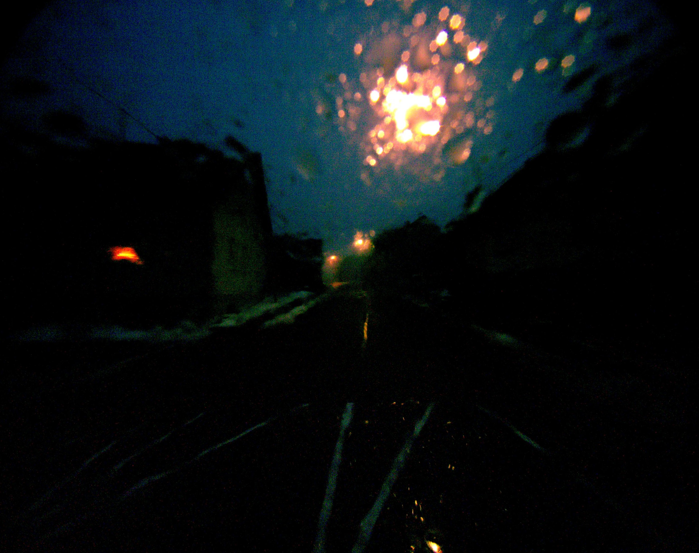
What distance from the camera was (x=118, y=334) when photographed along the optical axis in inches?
261

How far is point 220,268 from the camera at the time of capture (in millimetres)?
9801

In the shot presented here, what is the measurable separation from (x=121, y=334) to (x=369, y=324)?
715 centimetres

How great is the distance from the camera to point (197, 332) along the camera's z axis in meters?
7.84

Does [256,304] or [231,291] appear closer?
[231,291]

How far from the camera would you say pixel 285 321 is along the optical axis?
9.18 m

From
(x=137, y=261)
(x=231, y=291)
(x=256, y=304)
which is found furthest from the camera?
(x=256, y=304)

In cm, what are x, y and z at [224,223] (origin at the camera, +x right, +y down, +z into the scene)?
(-521, -230, 1013)

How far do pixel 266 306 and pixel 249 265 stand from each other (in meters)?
2.54

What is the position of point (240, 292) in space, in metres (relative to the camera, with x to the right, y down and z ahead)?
(-5.57, 0.66, 12.38)

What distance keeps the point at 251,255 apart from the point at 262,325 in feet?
22.3

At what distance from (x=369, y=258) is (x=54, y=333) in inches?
1838

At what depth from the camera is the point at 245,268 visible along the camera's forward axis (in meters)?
13.8

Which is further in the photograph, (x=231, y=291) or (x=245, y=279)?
(x=245, y=279)

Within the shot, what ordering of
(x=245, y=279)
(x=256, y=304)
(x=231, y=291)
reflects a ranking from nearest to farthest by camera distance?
(x=231, y=291) < (x=245, y=279) < (x=256, y=304)

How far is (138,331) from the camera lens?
804 centimetres

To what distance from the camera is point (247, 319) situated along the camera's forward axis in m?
9.82

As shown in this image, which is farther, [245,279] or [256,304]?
[256,304]

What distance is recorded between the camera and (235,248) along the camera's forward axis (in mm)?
11684

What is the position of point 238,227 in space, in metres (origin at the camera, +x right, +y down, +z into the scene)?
(-5.52, -2.55, 12.10)

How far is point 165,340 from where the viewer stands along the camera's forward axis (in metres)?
6.47

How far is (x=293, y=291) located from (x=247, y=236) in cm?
798

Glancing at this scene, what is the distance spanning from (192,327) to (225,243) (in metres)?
3.68
